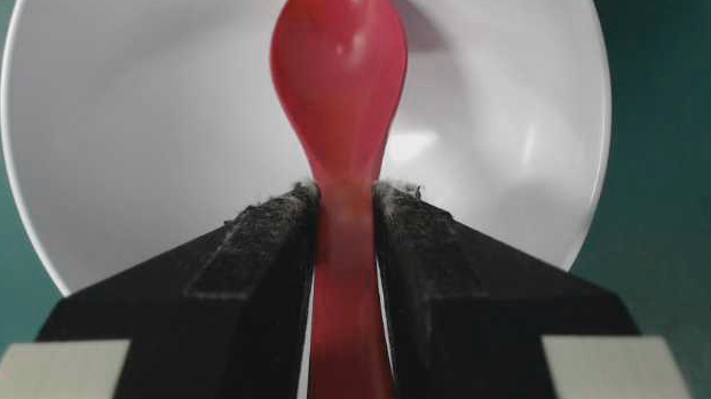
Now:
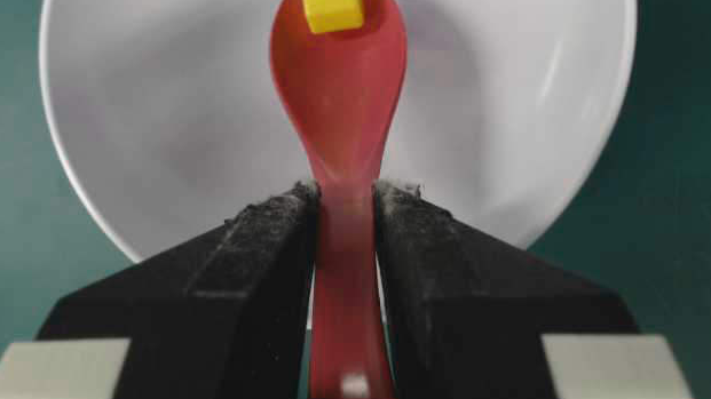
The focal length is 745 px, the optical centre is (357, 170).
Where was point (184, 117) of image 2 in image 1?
[155, 164]
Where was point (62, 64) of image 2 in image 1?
[28, 135]
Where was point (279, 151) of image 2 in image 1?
[251, 194]
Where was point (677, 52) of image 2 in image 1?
[651, 119]
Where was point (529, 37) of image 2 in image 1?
[506, 110]
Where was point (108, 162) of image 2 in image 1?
[79, 236]
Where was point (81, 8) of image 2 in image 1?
[45, 69]
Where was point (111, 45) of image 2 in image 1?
[78, 102]
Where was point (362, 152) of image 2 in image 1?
moved
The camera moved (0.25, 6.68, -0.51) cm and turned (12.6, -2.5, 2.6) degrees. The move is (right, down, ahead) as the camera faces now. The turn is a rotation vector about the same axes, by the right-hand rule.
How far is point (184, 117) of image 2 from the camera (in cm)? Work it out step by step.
Same point in image 1: (155, 164)
Lens distortion: small
With the camera's turn undone = (155, 164) rotated by (-12.6, 2.5, -2.6) degrees = (189, 338)
Parallax in y = 338 - 117 = 221 px
Pixels from centre = 338 - 170 = 168 px
Depth = (focal length · move down - pixels from centre · move ahead) / parallax = (745 · 6.68 - 168 · (-0.51)) / 221 = (4976.6 - (-85.68)) / 221 = 5062.28 / 221 = 22.9 cm
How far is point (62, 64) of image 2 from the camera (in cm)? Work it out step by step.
Same point in image 1: (28, 135)
Lens distortion: small
With the camera's turn undone = (28, 135) rotated by (-12.6, 2.5, -2.6) degrees = (64, 314)
Parallax in y = 314 - 64 = 250 px
Pixels from centre = 314 - 170 = 144 px
Depth = (focal length · move down - pixels from centre · move ahead) / parallax = (745 · 6.68 - 144 · (-0.51)) / 250 = (4976.6 - (-73.44)) / 250 = 5050.04 / 250 = 20.2 cm
